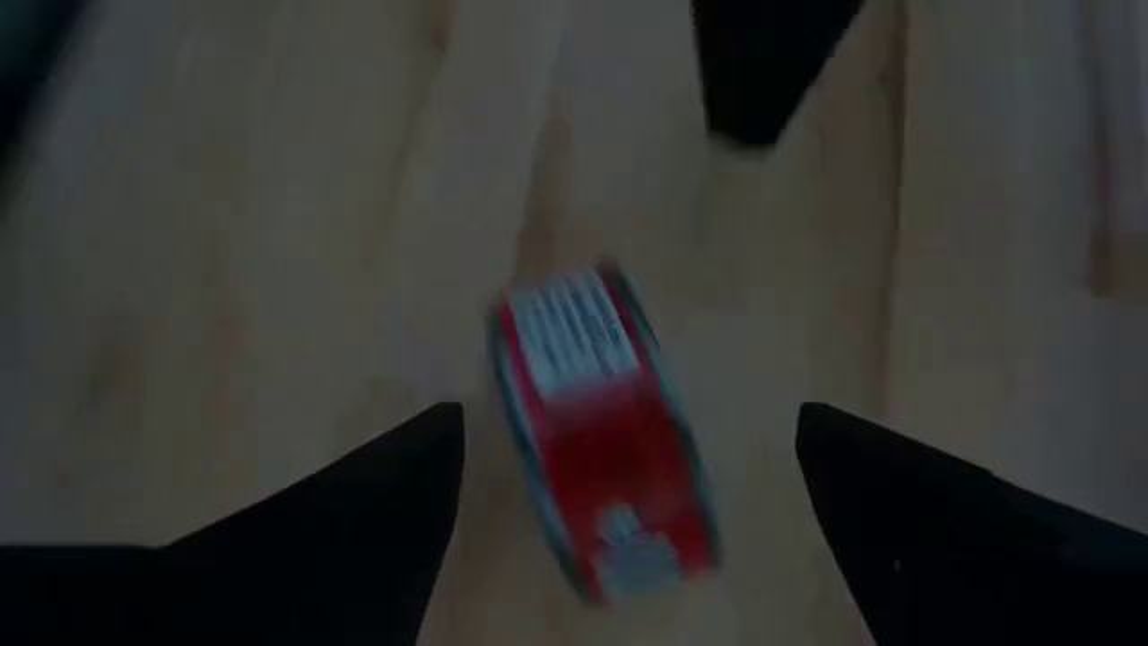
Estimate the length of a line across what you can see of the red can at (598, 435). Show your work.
Real size ~ 3.4 cm
Endpoints: (523, 461), (678, 409)
Size in pixels = sqrt((678 - 523)**2 + (461 - 409)**2) = 163 px
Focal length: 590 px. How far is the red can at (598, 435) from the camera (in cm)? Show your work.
Depth = focal length * real size / size in pixels = 590 * 3.4 / 163 = 12.3 cm
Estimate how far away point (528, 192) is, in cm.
22.3
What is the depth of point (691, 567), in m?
0.130
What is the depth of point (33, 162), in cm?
22.7
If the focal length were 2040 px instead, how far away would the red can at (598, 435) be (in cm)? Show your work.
Depth = focal length * real size / size in pixels = 2040 * 3.4 / 163 = 42.6 cm
